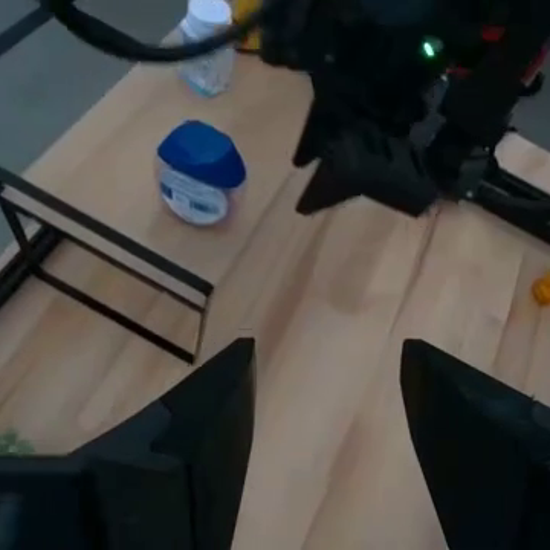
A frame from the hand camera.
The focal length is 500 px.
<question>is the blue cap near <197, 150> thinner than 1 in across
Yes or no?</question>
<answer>no</answer>
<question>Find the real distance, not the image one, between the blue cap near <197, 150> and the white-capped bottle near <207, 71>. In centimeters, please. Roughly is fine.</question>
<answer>15 cm</answer>
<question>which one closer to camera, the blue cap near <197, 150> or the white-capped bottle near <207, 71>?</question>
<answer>the blue cap</answer>
